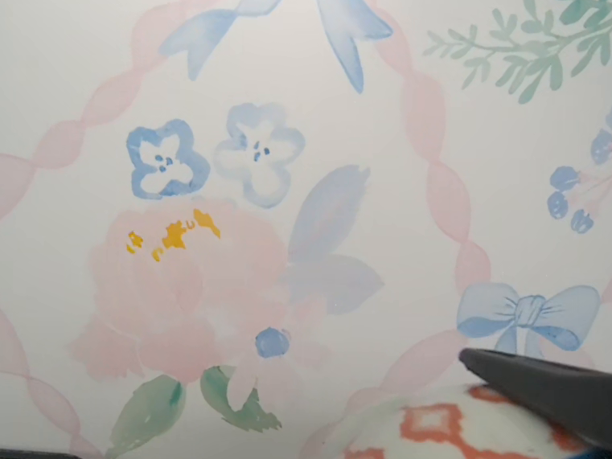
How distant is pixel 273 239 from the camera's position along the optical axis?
447mm

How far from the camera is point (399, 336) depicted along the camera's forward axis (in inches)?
19.46

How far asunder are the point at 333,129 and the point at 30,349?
0.294 m

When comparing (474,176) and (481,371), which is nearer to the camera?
(481,371)

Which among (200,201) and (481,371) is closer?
(481,371)

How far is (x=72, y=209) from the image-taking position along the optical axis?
15.76 inches

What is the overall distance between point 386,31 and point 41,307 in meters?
0.335

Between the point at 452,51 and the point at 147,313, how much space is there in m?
0.312

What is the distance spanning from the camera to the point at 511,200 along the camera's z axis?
1.623 feet

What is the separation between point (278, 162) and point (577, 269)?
30.0 centimetres

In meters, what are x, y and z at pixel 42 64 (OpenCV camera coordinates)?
(-0.187, -0.107, 0.379)

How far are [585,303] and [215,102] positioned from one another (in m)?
0.387

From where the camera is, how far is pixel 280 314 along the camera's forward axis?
46.1 centimetres

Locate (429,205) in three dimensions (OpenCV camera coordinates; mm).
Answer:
(103, -16, 477)

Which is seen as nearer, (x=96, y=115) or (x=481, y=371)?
(x=481, y=371)

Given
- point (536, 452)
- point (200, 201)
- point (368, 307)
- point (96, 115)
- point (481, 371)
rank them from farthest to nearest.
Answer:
1. point (368, 307)
2. point (200, 201)
3. point (96, 115)
4. point (481, 371)
5. point (536, 452)

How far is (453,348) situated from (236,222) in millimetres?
235

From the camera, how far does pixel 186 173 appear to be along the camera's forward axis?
41.9cm

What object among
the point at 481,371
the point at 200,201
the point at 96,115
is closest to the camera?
the point at 481,371

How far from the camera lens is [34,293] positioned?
403 mm

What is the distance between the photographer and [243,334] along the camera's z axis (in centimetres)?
45.5

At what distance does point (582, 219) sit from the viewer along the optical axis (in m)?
0.515

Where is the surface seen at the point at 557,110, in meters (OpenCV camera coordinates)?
(0.208, -0.089, 0.487)
